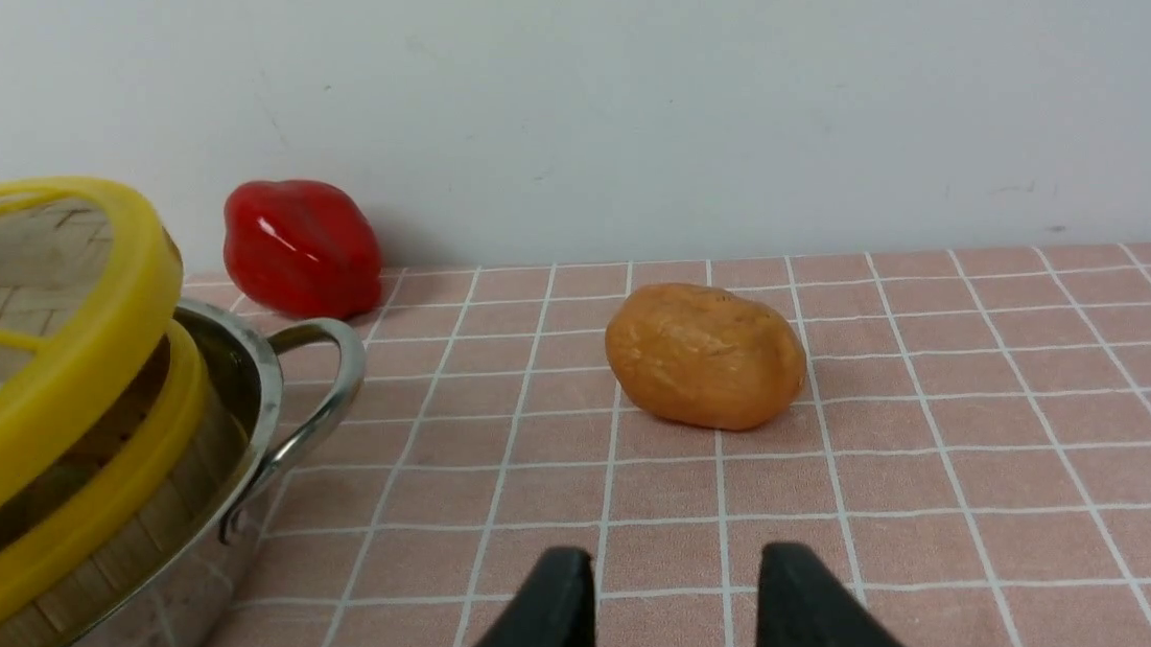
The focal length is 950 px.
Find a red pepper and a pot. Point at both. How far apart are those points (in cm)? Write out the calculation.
Red pepper: at (298, 247), depth ≈ 52.0 cm
Pot: at (214, 561), depth ≈ 31.0 cm
Gap across the image ≈ 13.8 cm
Depth gap = 52.0 − 31.0 = 21.0 cm
Distance = √(gap across the image² + depth gap²) = √(13.8² + 21.0²) = 25.1 cm
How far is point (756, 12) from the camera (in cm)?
51.0
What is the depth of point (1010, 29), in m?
0.506
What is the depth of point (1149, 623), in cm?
31.7
